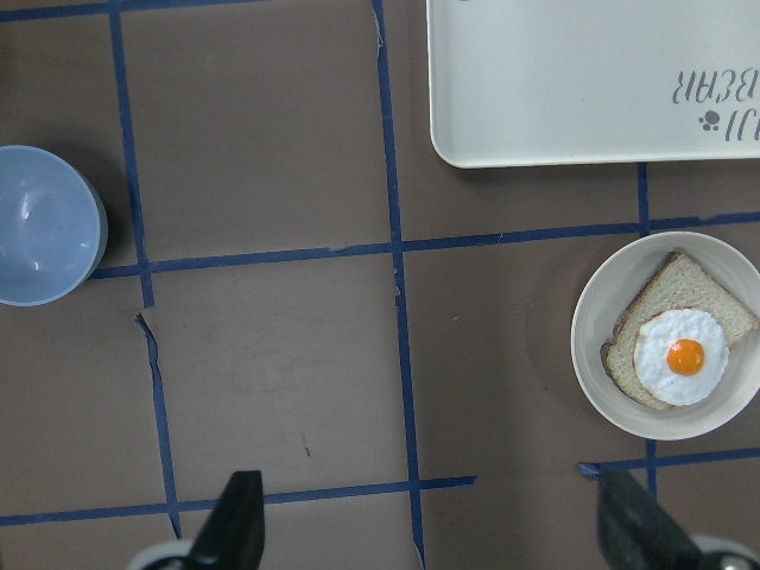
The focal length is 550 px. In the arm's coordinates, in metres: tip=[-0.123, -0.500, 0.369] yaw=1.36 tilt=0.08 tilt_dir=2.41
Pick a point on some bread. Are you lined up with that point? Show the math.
Bread: pixel (679, 285)
Spot straight below the gripper: (385, 328)
Error right in the image ≈ 0.275 m
Error up in the image ≈ 0.037 m
Image right, in the arm's axes = (cos(yaw), sin(yaw)) = (cos(1.36), sin(1.36)) = (0.209, 0.978)
Image up, in the arm's axes = (-sin(yaw), cos(yaw)) = (-0.978, 0.209)
Move = error right × image right + error up × image up = 0.275 × (0.209, 0.978) + 0.037 × (-0.978, 0.209) = (0.021, 0.277) m
New position = tip + move = (-0.123, -0.500) + (0.021, 0.277) = (-0.102, -0.223) m
Length of the move = √(0.021² + 0.277²) = 0.278 m
Lined up (within 0.02 m)? 0.278 ≥ 0.02, so no
